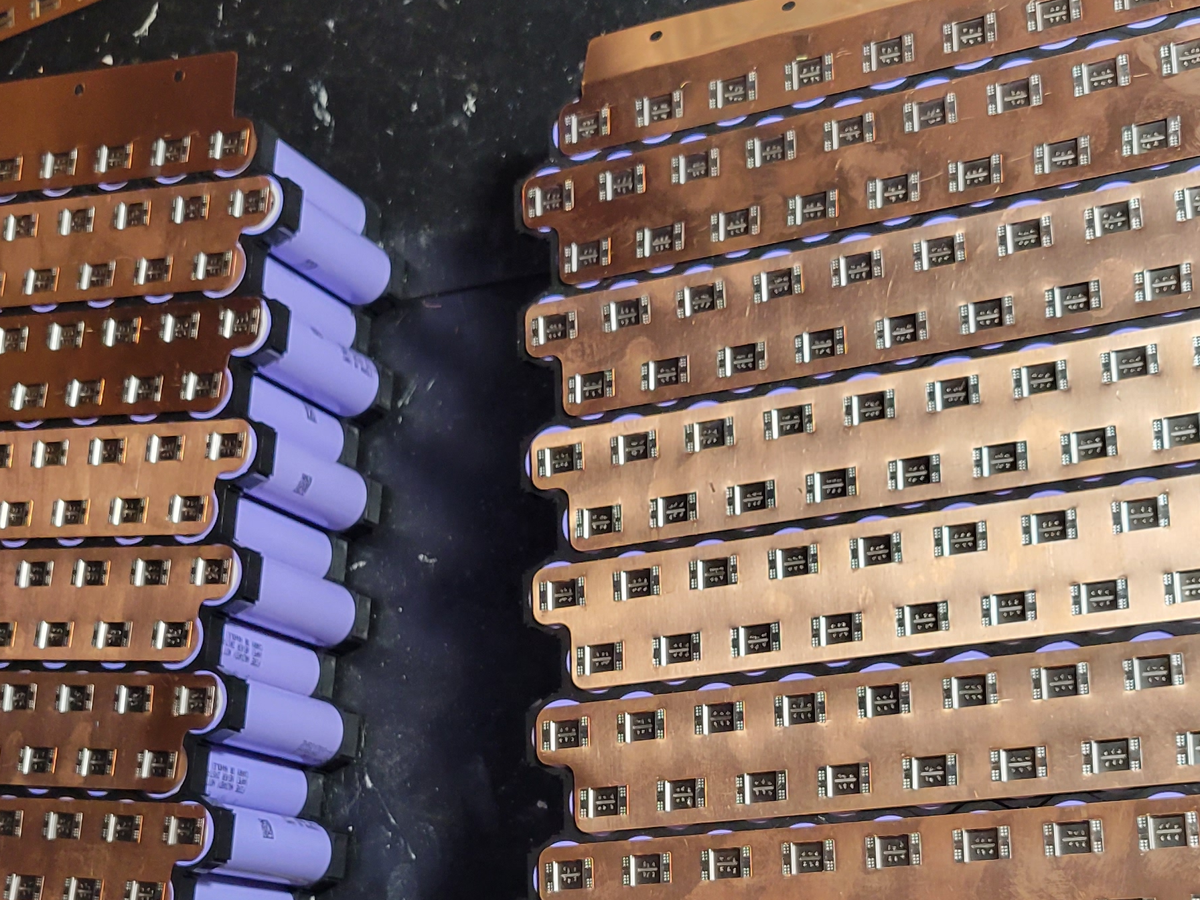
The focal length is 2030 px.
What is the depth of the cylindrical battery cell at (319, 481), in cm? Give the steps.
Edges: (258, 461), (378, 516)
Real span ~ 4.2 cm
Span in pixels = sqrt((378 - 258)**2 + (516 - 461)**2) = 132 px
Depth = focal length * real span / span in pixels = 2030 * 4.2 / 132 = 64.6 cm
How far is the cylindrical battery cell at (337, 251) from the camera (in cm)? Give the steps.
Edges: (280, 219), (385, 289)
Real span ~ 4.0 cm
Span in pixels = sqrt((385 - 280)**2 + (289 - 219)**2) = 126 px
Depth = focal length * real span / span in pixels = 2030 * 4.0 / 126 = 64.4 cm
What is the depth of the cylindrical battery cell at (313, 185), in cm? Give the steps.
Edges: (272, 153), (368, 224)
Real span ~ 3.9 cm
Span in pixels = sqrt((368 - 272)**2 + (224 - 153)**2) = 119 px
Depth = focal length * real span / span in pixels = 2030 * 3.9 / 119 = 66.5 cm
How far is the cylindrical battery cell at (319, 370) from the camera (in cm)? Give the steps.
Edges: (269, 335), (385, 400)
Real span ~ 4.2 cm
Span in pixels = sqrt((385 - 269)**2 + (400 - 335)**2) = 133 px
Depth = focal length * real span / span in pixels = 2030 * 4.2 / 133 = 64.1 cm
